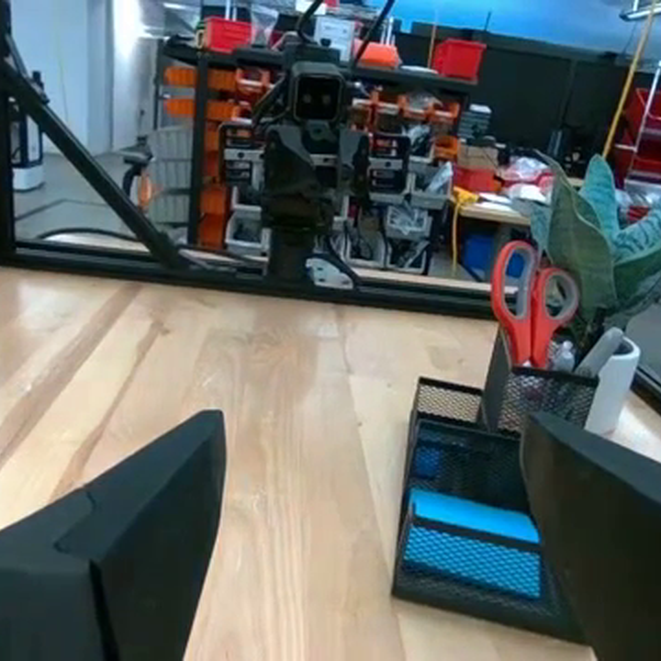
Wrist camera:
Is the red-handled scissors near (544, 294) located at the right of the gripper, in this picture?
Yes

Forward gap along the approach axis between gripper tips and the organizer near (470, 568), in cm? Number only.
15.9

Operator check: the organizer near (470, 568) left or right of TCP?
right

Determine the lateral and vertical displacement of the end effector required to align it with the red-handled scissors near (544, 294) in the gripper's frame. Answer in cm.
16.0 right / 7.0 down

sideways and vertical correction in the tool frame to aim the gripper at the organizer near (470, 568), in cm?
7.5 right / 17.7 down

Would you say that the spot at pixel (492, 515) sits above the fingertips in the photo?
No

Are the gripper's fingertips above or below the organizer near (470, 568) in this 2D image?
Above

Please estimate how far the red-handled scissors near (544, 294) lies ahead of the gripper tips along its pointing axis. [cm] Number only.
32.2

